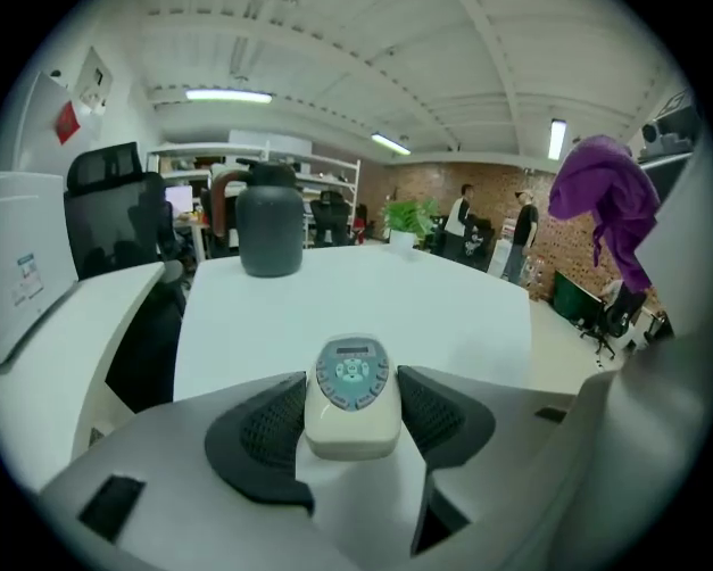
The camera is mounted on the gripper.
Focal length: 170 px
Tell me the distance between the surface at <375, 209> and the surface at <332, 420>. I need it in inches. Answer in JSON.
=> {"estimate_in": 231.4}
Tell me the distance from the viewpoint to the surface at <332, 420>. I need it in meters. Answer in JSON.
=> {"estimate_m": 0.065}
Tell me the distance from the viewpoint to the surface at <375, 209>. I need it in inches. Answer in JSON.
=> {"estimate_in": 209.6}
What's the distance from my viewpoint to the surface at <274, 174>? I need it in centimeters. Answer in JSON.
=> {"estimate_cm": 25.9}
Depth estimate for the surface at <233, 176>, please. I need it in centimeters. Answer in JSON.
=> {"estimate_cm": 22.4}
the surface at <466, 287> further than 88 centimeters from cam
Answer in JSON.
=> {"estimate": false}
